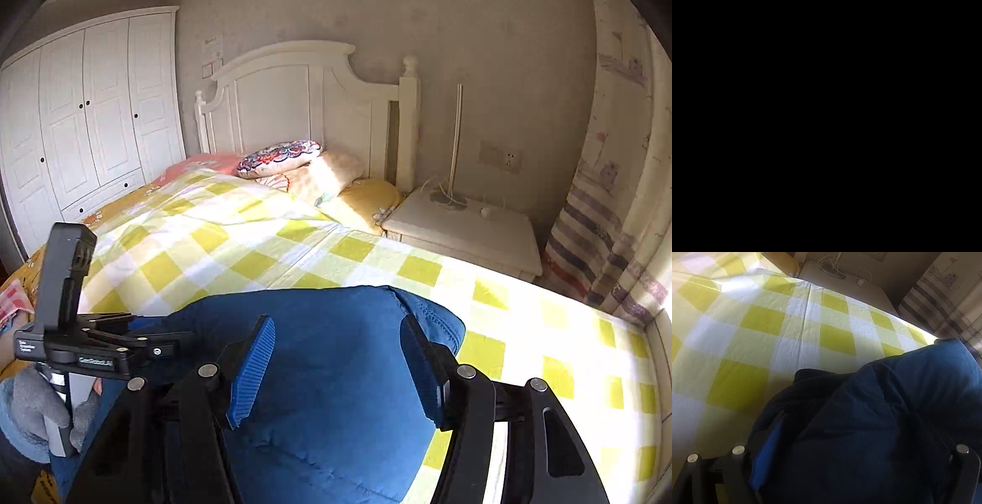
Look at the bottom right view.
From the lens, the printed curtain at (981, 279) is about 0.48m away.
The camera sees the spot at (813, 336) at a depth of 0.25m.
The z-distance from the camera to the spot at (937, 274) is 0.66m.
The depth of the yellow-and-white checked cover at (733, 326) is 0.20m.
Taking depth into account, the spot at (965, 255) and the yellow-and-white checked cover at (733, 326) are 1.01m apart.
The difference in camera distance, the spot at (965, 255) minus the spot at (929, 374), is 0.40m.
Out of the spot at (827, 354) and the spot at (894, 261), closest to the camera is the spot at (827, 354).
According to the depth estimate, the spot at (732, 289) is 0.23m from the camera.
